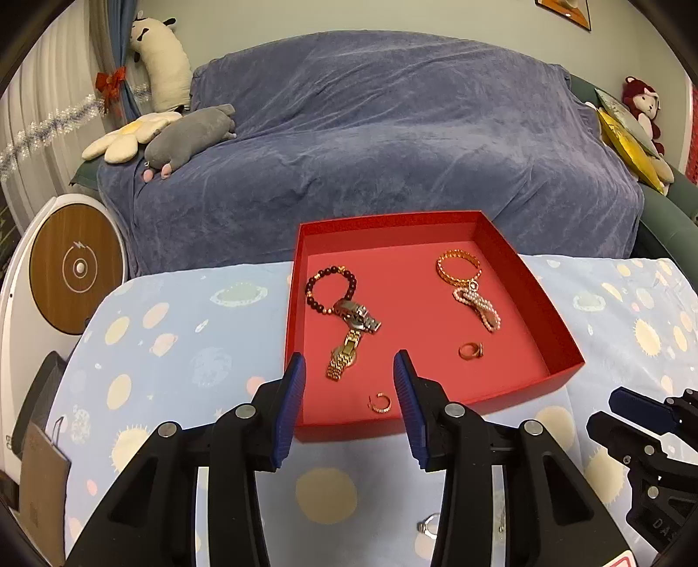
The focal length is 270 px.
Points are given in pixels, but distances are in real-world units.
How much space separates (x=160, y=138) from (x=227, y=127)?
0.317 meters

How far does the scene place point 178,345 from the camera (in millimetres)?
257

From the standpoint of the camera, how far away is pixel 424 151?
66.0 centimetres

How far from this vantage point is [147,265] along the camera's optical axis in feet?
2.808

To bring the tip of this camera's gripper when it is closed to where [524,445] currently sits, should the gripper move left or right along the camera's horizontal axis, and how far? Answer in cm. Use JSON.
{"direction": "right", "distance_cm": 5.0}

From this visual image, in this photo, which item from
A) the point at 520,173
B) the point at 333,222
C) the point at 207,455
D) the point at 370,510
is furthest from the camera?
the point at 520,173

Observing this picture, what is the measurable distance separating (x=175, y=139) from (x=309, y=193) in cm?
59.7

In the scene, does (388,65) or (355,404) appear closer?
(355,404)

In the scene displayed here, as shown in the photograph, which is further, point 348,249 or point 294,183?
point 294,183

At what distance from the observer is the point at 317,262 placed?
1.100 feet

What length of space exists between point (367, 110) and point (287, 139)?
0.332 m

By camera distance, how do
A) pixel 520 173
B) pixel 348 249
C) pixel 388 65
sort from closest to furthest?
pixel 348 249 → pixel 520 173 → pixel 388 65

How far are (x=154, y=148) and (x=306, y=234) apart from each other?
35.02 inches

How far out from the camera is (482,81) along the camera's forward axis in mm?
802

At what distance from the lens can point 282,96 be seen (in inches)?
36.41

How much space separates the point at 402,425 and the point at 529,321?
0.586 feet

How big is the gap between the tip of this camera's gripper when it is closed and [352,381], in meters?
0.101

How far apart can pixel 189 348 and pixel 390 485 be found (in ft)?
0.786

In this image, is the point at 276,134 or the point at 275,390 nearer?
the point at 275,390

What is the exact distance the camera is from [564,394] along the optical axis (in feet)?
0.603

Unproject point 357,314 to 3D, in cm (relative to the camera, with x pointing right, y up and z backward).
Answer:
(0.7, -2.0, -25.0)

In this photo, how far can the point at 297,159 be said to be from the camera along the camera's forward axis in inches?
27.41

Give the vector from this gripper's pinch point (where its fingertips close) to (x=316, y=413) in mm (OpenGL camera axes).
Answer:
(-28, -62, -73)

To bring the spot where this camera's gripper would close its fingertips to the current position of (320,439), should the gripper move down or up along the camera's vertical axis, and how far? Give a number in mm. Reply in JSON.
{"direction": "down", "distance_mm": 73}

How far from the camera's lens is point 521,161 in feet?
2.123

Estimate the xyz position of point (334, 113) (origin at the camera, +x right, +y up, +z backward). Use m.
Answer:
(-0.063, 0.699, -0.884)

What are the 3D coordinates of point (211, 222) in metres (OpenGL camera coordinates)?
(-0.443, 0.225, -0.762)
